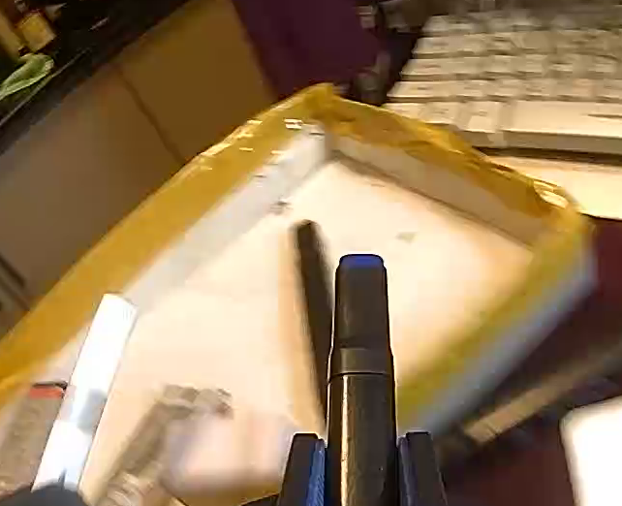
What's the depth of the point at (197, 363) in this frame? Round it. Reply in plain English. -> Estimated at 28 centimetres.
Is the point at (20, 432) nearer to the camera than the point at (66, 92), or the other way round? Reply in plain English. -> The point at (20, 432) is in front.
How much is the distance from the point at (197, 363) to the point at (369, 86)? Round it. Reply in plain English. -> Best guess: 19 centimetres.
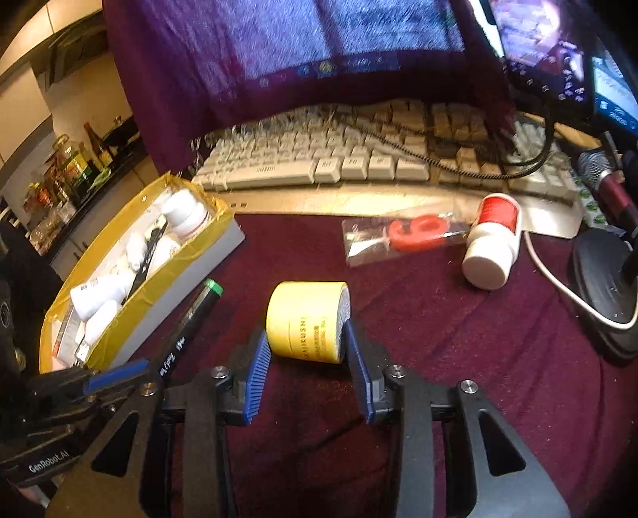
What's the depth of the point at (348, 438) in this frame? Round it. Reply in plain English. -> Estimated at 9 centimetres.
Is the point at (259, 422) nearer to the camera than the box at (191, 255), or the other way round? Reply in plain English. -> The point at (259, 422) is in front.
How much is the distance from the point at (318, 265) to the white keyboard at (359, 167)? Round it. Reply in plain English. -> Best guess: 9 centimetres.
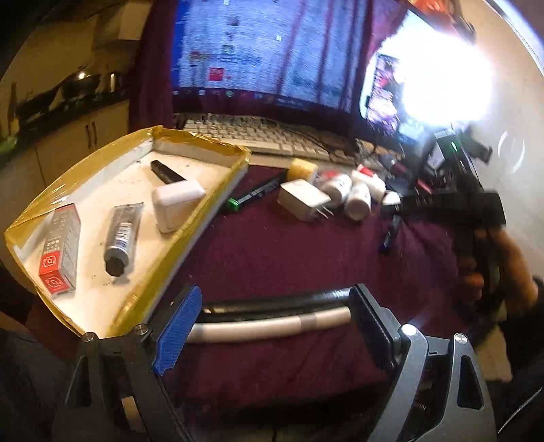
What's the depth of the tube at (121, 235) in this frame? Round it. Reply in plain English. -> Estimated at 14 centimetres.
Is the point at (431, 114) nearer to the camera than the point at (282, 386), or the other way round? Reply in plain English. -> The point at (282, 386) is in front.
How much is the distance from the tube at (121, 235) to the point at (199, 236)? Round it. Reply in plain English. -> Best guess: 7 centimetres.
